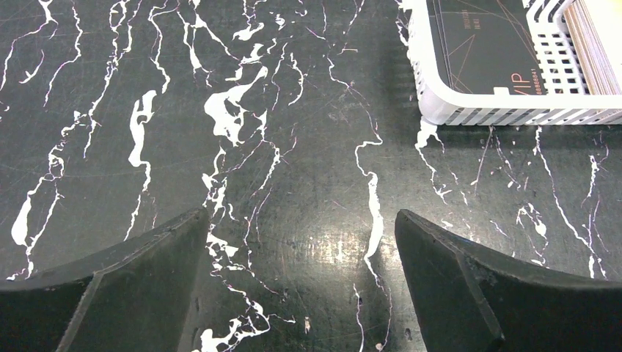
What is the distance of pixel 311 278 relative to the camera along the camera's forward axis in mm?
168

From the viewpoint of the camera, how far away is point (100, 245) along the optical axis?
173 millimetres

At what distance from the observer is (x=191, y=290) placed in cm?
13.0

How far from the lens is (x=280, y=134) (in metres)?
0.194

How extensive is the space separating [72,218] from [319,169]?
0.470 ft

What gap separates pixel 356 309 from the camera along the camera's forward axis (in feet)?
0.533

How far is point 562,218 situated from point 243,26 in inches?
9.18

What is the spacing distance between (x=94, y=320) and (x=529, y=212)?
0.206m

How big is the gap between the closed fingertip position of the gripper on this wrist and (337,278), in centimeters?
4.4

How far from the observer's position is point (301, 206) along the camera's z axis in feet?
0.591

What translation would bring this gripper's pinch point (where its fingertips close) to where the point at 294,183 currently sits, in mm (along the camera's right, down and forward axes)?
(-4, -15, 35)

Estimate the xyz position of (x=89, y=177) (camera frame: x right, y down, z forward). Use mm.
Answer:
(-127, -1, 186)

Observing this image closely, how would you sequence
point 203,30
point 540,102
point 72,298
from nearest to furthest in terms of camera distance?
point 72,298 < point 540,102 < point 203,30

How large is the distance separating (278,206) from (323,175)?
3.2cm

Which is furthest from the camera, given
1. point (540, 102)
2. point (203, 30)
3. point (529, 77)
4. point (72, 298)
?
point (203, 30)

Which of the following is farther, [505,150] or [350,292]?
[505,150]

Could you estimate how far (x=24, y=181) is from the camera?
0.607ft

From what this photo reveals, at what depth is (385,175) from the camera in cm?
18.6

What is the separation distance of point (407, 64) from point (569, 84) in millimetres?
103

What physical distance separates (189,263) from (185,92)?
12.2 cm

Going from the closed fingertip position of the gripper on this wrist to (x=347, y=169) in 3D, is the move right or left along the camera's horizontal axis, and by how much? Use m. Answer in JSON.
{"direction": "right", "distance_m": 0.027}

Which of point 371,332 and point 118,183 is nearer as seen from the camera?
point 371,332

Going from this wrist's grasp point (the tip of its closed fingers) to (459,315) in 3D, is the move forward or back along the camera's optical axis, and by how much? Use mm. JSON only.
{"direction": "back", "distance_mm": 59}

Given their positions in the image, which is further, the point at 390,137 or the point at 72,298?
the point at 390,137

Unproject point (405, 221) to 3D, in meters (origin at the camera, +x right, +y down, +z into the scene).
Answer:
(0.044, 0.019, 0.137)

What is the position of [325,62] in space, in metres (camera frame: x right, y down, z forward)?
(0.013, -0.078, 0.211)

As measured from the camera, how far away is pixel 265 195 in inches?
7.17
